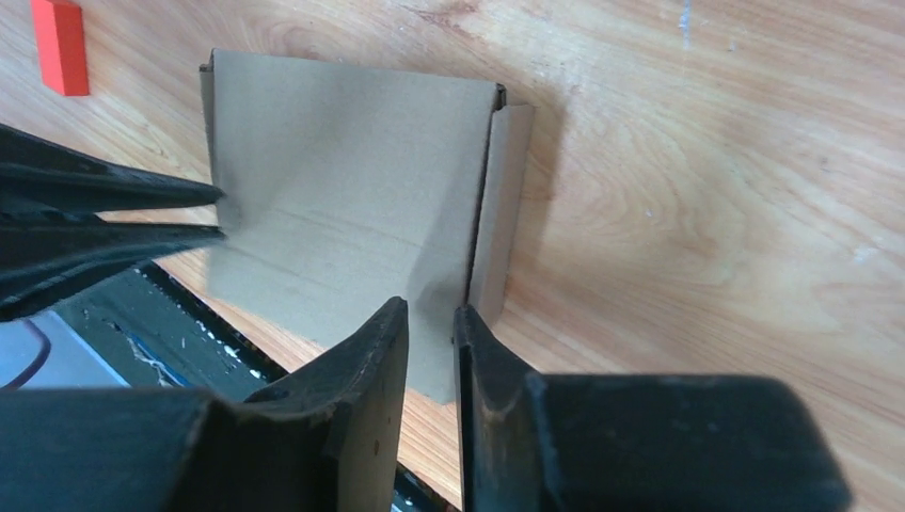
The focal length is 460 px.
Prompt: Mirror this picture across its horizontal midline: is the small red block near (61,45) now right or left of centre?
Response: Left

Prompt: Suppose the image is cut in two down the middle and only the right piece is saved. Is the small red block near (61,45) in the saved piece?
Response: No

